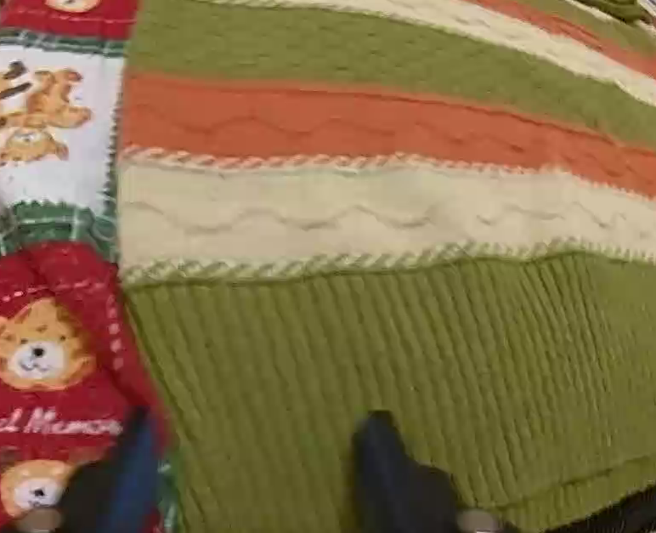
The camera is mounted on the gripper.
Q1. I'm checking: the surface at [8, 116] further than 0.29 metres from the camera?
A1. no

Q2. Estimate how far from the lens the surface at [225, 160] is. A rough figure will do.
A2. approx. 15 centimetres

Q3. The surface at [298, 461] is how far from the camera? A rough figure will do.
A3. approx. 12 centimetres

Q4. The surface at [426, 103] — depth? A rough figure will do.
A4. approx. 19 centimetres

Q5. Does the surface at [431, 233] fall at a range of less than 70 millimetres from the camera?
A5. no

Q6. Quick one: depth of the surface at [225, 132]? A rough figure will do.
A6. approx. 15 centimetres

